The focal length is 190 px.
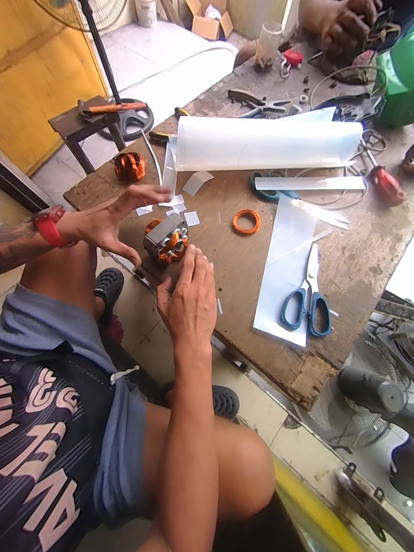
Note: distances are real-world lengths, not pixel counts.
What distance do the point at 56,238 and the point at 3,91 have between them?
141.6cm

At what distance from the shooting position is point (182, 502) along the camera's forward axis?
0.222 meters

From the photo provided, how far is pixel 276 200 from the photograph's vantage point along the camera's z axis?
422mm

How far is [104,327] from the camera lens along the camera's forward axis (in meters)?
0.757

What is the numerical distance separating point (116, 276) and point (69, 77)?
55.25 inches

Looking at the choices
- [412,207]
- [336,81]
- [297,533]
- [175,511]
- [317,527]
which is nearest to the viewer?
[175,511]

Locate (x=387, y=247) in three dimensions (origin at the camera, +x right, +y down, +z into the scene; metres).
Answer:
(0.378, -0.060, 0.402)

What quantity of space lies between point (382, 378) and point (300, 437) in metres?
0.362

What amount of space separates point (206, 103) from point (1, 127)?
132.3cm

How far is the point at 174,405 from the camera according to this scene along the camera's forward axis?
26.7 centimetres

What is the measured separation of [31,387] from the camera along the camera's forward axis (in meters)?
0.316

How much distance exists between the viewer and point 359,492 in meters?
0.612

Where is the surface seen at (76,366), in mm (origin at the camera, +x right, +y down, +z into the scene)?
(-261, 181, 382)

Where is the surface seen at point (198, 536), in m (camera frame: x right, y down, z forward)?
(-0.010, 0.288, 0.212)

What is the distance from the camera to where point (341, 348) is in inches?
13.21

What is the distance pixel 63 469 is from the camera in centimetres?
24.8

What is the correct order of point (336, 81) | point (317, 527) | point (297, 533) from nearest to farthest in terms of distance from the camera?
point (297, 533) < point (317, 527) < point (336, 81)

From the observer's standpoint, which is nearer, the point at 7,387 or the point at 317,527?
the point at 7,387

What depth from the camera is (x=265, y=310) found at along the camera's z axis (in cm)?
34.8

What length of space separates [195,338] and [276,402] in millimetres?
658

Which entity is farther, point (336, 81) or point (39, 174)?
point (39, 174)

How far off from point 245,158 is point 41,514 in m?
0.585

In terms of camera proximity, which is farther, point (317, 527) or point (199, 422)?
point (317, 527)
